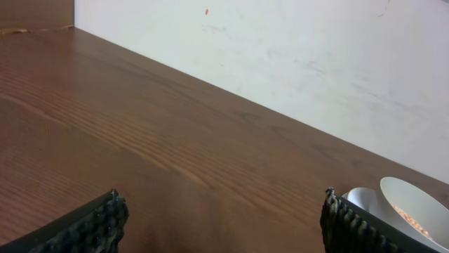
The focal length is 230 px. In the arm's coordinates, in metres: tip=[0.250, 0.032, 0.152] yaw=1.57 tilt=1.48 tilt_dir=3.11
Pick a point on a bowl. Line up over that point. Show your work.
Bowl: at (400, 194)
Where the gripper would land: below the picture
Gap right in the picture ≈ 0.327 m
Gap up in the picture ≈ 0.188 m
Picture right, in the arm's axes = (cos(yaw), sin(yaw)) = (cos(1.57), sin(1.57)) = (0.001, 1.000)
Picture up, in the arm's axes = (-sin(yaw), cos(yaw)) = (-1.000, 0.001)
Move = gap right * picture right + gap up * picture up = 0.327 * (0.001, 1.000) + 0.188 * (-1.000, 0.001) = (-0.188, 0.327) m
New position = tip + move = (0.250, 0.032) + (-0.188, 0.327) = (0.062, 0.359) m
Length of the move = sqrt((-0.188)^2 + 0.327^2) = 0.377 m
Lined up to begin with (within 0.02 m)? 0.377 >= 0.02, so no
